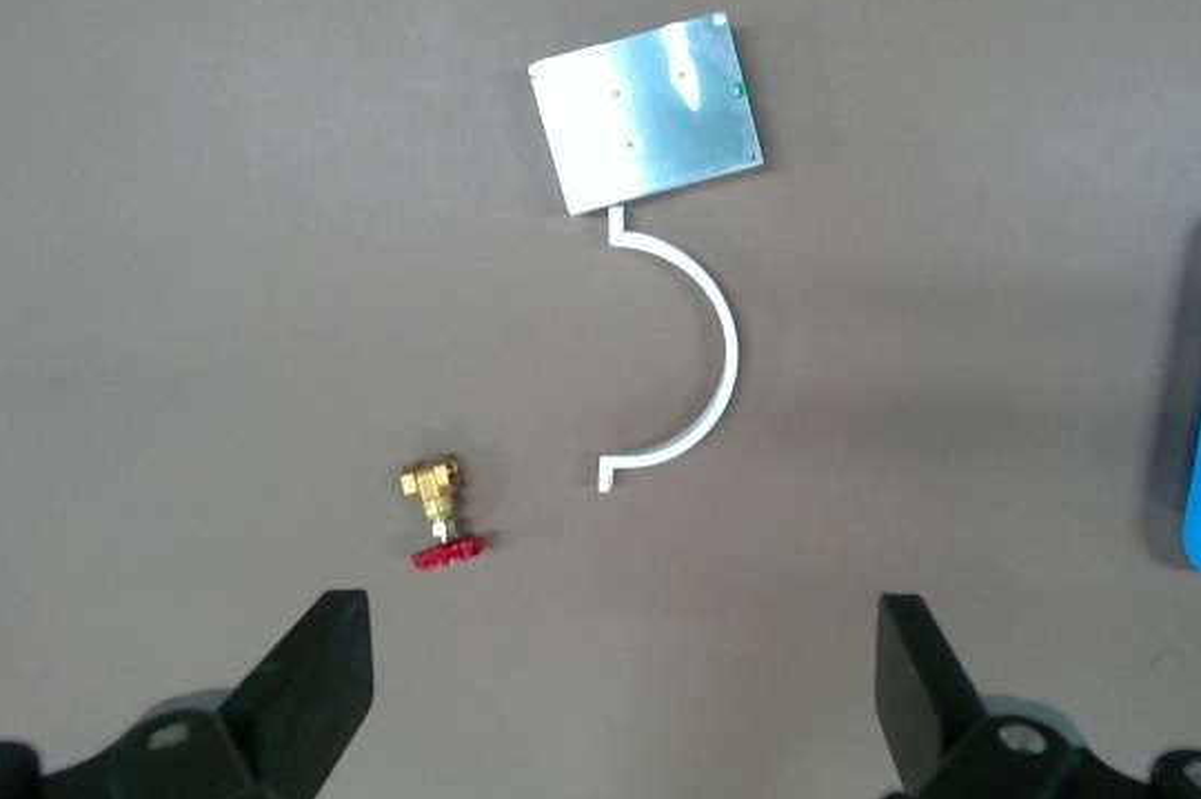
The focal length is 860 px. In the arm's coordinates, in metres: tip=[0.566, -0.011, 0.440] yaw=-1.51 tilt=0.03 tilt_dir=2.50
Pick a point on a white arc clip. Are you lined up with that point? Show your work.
White arc clip: at (731, 356)
Spot straight below the gripper: (674, 335)
Error right in the image ≈ 0.039 m
Error up in the image ≈ -0.012 m
Image right, in the arm's axes = (cos(yaw), sin(yaw)) = (cos(-1.51), sin(-1.51)) = (0.061, -0.998)
Image up, in the arm's axes = (-sin(yaw), cos(yaw)) = (0.998, 0.061)
Move = error right · image right + error up · image up = 0.039 · (0.061, -0.998) + (-0.012) · (0.998, 0.061) = (-0.010, -0.040) m
Goal = tip + move = (0.566, -0.011) + (-0.010, -0.040) = (0.556, -0.051) m
Length of the move = √((-0.010)² + (-0.040)²) = 0.041 m
Lined up (within 0.02 m)? 0.041 ≥ 0.02, so no
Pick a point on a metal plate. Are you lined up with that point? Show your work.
Metal plate: at (644, 107)
Spot straight below the gripper: (674, 335)
Error right in the image ≈ -0.015 m
Error up in the image ≈ 0.152 m
Image right, in the arm's axes = (cos(yaw), sin(yaw)) = (cos(-1.51), sin(-1.51)) = (0.061, -0.998)
Image up, in the arm's axes = (-sin(yaw), cos(yaw)) = (0.998, 0.061)
Move = error right · image right + error up · image up = -0.015 · (0.061, -0.998) + 0.152 · (0.998, 0.061) = (0.151, 0.024) m
Goal = tip + move = (0.566, -0.011) + (0.151, 0.024) = (0.717, 0.013) m
Length of the move = √(0.151² + 0.024²) = 0.153 m
Lined up (within 0.02 m)? 0.153 ≥ 0.02, so no
